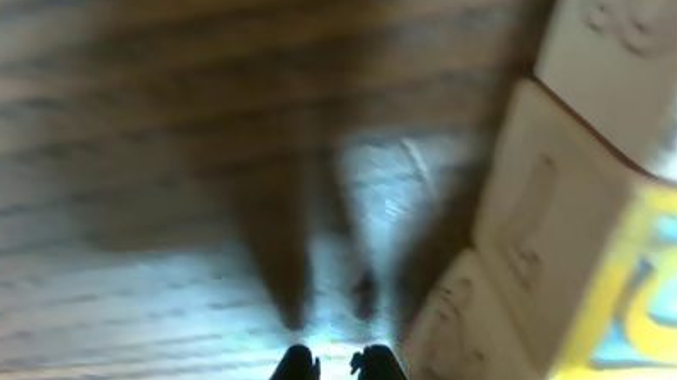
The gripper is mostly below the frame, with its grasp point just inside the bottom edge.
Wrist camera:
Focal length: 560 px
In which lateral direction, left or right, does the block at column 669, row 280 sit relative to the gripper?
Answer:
right
